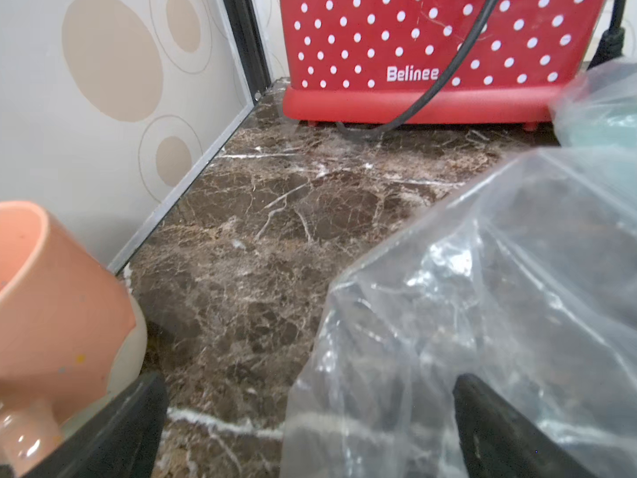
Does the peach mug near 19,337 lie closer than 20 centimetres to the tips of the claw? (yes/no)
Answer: yes
